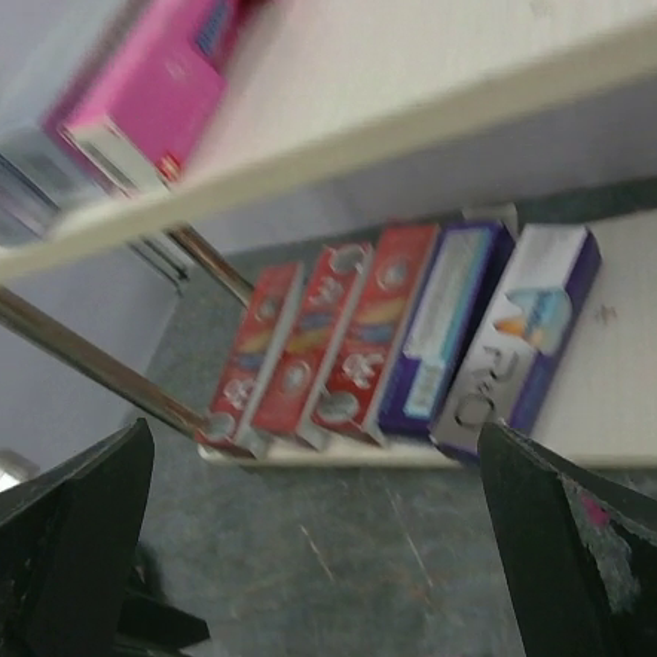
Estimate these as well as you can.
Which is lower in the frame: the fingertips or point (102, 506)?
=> Point (102, 506).
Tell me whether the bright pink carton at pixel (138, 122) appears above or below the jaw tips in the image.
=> Above.
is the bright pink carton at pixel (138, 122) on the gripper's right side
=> No.
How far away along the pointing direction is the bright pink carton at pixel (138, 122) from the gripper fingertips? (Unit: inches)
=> 5.3
